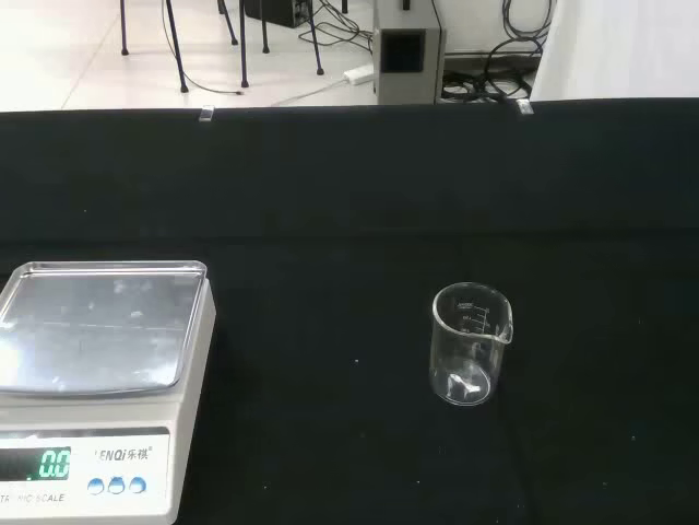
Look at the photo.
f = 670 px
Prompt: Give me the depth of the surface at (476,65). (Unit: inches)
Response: about 96.5 inches

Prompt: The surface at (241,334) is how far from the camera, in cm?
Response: about 68.4 centimeters

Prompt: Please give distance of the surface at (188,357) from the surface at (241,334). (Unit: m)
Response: about 0.109 meters

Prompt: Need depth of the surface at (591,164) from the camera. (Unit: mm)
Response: about 916 millimeters

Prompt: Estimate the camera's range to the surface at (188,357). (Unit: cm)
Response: about 58.0 centimeters

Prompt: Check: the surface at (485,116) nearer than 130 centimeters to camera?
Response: yep

